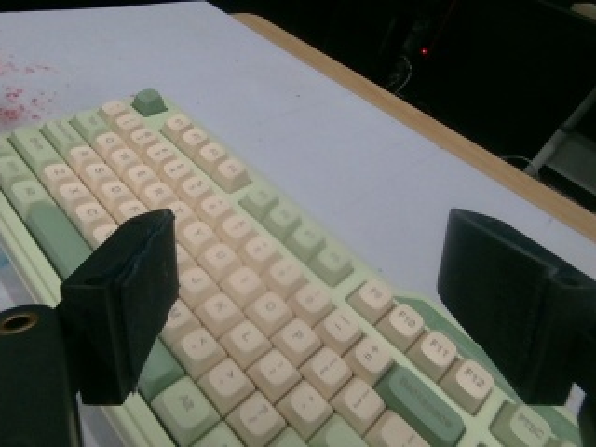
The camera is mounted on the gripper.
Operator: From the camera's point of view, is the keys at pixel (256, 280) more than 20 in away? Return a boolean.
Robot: false
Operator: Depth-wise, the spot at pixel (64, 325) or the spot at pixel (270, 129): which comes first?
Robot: spot at pixel (64, 325)
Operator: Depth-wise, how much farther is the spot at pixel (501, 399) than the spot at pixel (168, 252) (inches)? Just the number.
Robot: 3.9
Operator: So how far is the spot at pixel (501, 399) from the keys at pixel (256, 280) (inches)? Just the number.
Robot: 5.0
